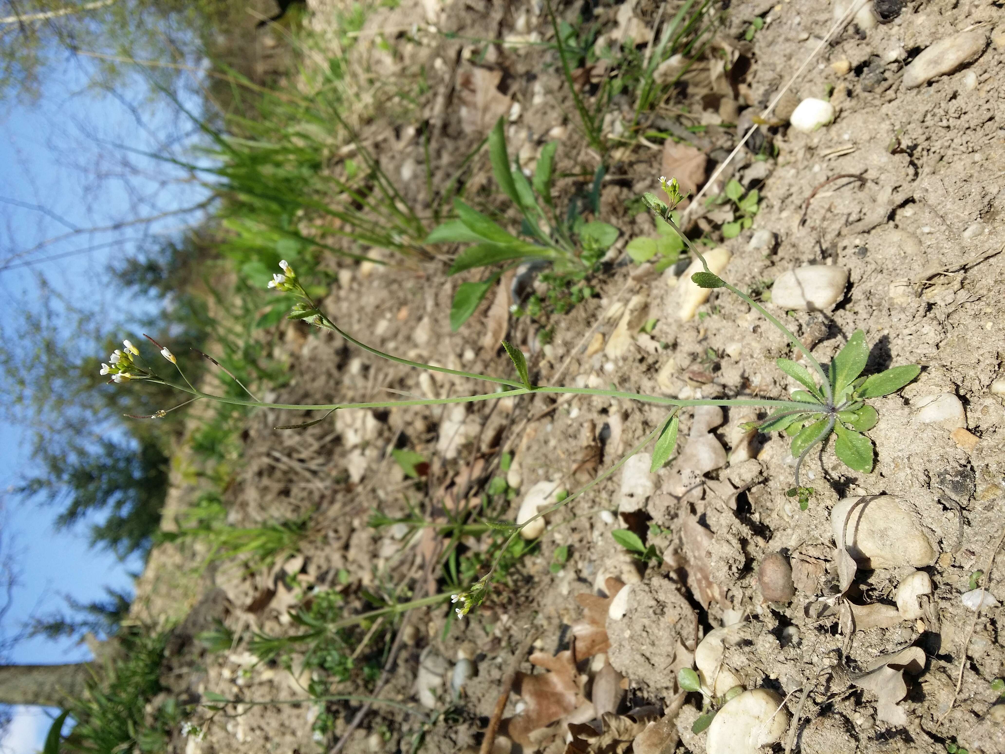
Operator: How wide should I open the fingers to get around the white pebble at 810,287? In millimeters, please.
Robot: I'd say 13mm.
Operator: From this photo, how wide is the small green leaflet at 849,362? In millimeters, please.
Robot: Maybe 8mm.
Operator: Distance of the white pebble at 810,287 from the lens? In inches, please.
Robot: Approximately 8.5in.
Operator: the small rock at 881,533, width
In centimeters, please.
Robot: Around 1.8cm across.
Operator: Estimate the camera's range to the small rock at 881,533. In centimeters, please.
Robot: Looks like 17.8cm.
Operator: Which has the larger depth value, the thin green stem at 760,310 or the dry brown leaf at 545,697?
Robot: My answer is the dry brown leaf.
